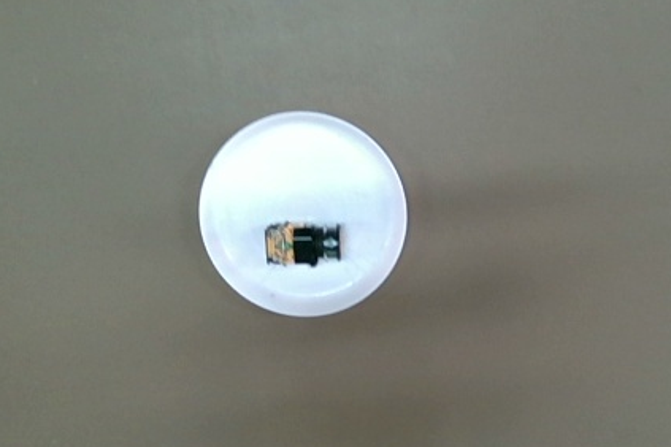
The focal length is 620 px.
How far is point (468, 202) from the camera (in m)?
0.570
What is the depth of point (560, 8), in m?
0.532
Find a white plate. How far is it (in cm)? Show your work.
Pixel: (311, 168)
Opposite edges: (229, 140), (377, 288)
Size in pixels = √((377 - 229)² + (288 - 140)²) = 209 px
True size ≈ 18.7 cm
Depth = focal length × true size / size in pixels = 620 × 18.7 / 209 = 55.5 cm
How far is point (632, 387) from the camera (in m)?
0.621
